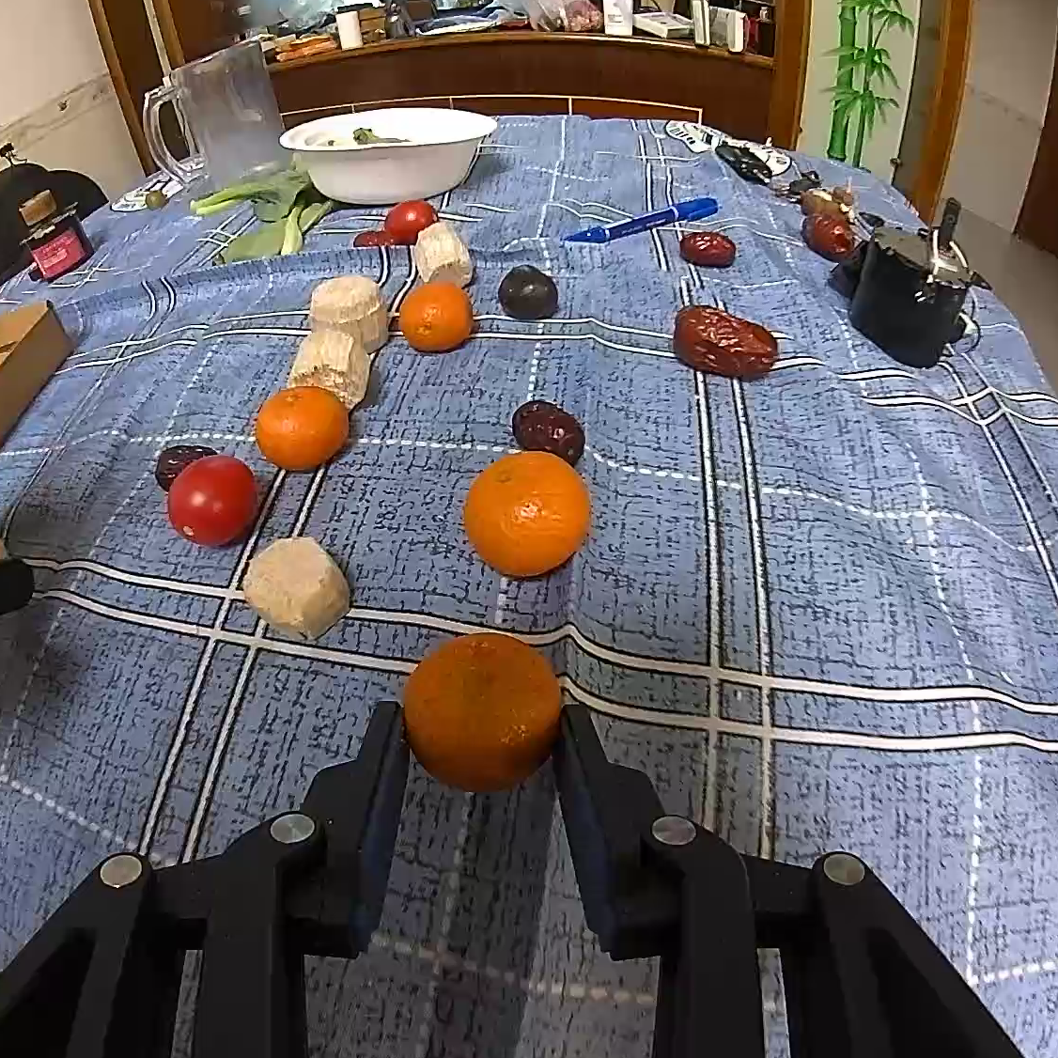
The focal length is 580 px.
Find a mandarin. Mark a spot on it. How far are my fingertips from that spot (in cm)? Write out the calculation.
Where the fingertips would meet: at (480, 726), depth ≈ 12.9 cm
Mandarin: at (482, 712), depth ≈ 10.8 cm
Forward = object depth - fingertip depth = 10.8 - 12.9 = -2.1 cm
Right of the fingertips ≈ 0.0 cm
Down from the fingertips ≈ -0.9 cm
Total distance = sqrt(forward^2 + right^2 + down^2) = sqrt((-2.1)^2 + 0.0^2 + (-0.9)^2) = 2.3 cm
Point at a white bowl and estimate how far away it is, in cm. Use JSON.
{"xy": [388, 156], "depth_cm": 28.9}
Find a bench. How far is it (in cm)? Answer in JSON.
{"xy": [814, 522], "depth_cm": 16.8}
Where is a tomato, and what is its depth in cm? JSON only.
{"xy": [212, 501], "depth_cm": 17.1}
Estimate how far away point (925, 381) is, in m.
0.201
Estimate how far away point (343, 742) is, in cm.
14.5
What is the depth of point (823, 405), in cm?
19.6
